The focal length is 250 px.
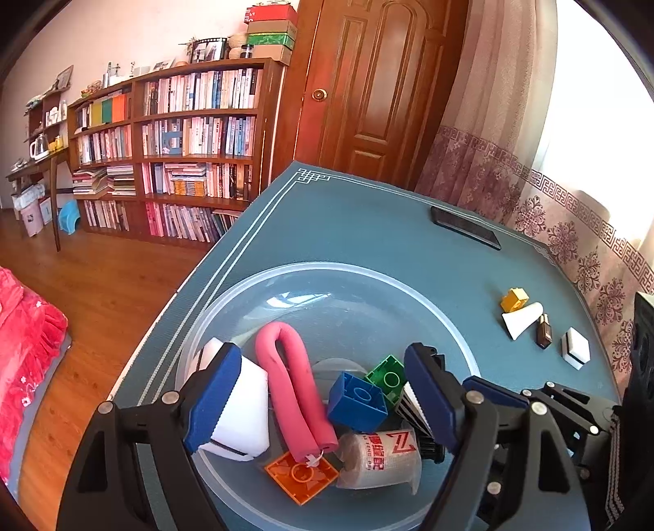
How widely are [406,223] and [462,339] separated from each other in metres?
0.269

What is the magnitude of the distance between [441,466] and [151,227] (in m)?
1.785

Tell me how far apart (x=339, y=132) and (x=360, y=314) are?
1180mm

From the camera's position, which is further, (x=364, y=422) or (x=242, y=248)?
(x=242, y=248)

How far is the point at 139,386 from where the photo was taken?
0.481 feet

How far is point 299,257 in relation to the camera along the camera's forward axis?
0.966 feet

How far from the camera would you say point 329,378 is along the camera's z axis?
182 mm

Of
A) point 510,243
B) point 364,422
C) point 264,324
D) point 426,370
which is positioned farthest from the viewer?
point 510,243

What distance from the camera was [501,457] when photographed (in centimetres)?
7.4

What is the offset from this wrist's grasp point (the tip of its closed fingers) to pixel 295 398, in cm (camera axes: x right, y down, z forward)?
(-1.7, 4.1, 1.4)

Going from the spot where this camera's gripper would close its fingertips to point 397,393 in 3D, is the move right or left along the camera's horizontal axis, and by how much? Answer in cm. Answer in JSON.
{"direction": "right", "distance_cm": 5.4}

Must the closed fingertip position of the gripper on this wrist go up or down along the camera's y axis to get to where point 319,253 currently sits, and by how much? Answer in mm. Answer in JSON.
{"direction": "up", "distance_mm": 66}

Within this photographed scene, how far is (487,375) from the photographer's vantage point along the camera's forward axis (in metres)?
0.204

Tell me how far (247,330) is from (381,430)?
12.9cm

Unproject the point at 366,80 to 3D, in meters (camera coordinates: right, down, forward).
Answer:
(0.215, -0.972, 0.930)

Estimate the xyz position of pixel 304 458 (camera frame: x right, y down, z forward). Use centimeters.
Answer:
(-1.0, 9.6, 10.9)

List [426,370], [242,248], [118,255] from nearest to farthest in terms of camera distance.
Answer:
[426,370] → [242,248] → [118,255]

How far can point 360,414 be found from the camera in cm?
12.7

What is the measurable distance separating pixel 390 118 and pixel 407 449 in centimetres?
134.0

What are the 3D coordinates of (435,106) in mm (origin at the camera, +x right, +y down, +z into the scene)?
(581, -887, 969)

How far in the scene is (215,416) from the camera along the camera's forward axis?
0.078m

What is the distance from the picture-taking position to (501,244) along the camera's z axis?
0.444 meters

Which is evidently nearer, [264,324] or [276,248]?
[264,324]

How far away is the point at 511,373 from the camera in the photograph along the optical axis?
206 mm

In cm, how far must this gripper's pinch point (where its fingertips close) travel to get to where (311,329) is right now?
8.3

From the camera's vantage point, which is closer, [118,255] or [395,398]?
[395,398]

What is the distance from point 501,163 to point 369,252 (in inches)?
27.89
